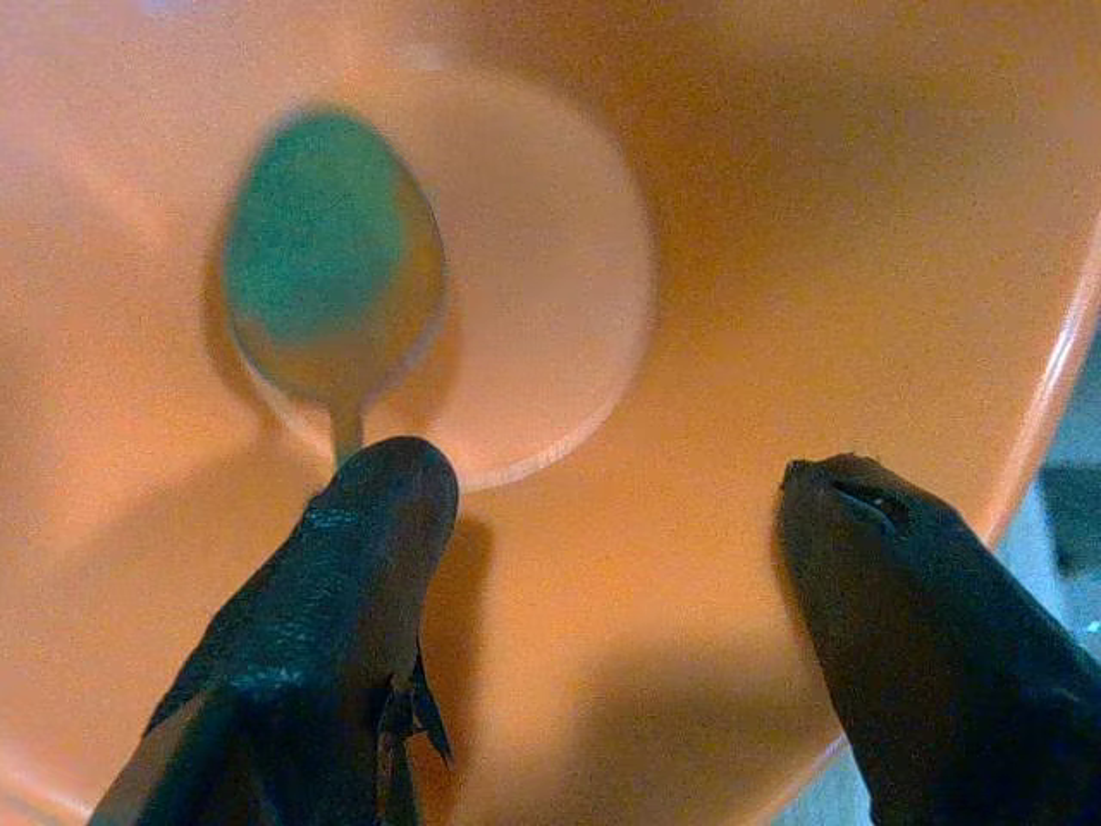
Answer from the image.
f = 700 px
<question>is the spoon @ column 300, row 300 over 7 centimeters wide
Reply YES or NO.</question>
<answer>NO.</answer>
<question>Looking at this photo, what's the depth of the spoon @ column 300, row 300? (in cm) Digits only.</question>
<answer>14.1</answer>
